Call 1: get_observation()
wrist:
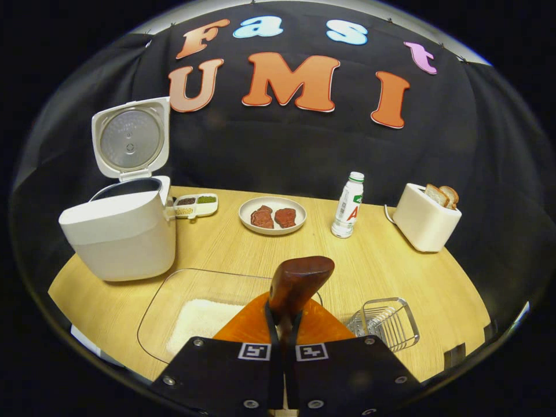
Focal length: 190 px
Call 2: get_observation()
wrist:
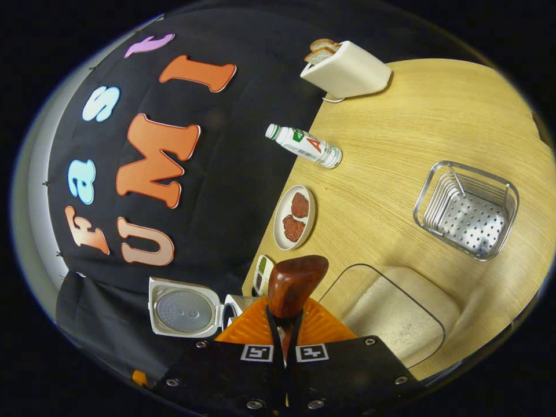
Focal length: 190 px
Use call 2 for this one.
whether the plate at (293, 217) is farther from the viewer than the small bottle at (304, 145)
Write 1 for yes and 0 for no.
1

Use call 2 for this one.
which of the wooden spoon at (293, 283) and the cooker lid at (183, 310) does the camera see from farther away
The cooker lid, it's more distant.

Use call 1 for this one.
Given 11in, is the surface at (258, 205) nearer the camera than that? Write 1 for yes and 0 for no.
0

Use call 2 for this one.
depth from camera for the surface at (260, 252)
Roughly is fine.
31in, roughly.

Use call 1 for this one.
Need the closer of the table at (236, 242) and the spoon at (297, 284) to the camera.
The spoon is in front.

